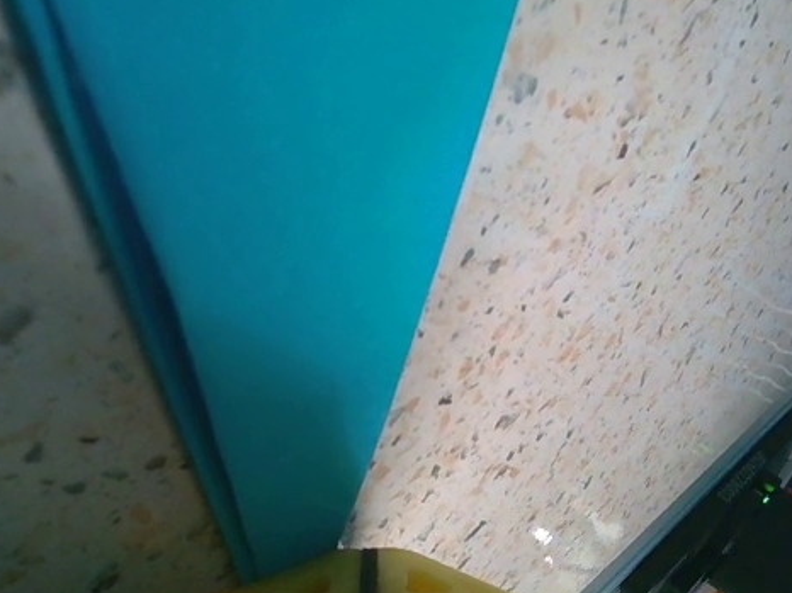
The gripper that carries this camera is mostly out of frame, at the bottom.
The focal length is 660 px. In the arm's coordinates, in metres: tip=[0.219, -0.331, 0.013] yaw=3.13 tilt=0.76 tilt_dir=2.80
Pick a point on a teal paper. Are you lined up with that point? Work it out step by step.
Teal paper: at (267, 99)
Where the gripper would land if lowered vertically: (348, 565)
Gap right in the picture ~ -0.007 m
Gap up in the picture ~ 0.069 m
Picture right, in the arm's axes = (cos(yaw), sin(yaw)) = (cos(3.13), sin(3.13)) = (-1.000, 0.012)
Picture up, in the arm's axes = (-sin(yaw), cos(yaw)) = (-0.012, -1.000)
Move = gap right * picture right + gap up * picture up = -0.007 * (-1.000, 0.012) + 0.069 * (-0.012, -1.000) = (0.006, -0.069) m
Target = tip + move = (0.219, -0.331) + (0.006, -0.069) = (0.225, -0.400) m
Distance to move = sqrt(0.006**2 + (-0.069)**2) = 0.069 m
Lined up (within 0.02 m)? 0.069 >= 0.02, so no
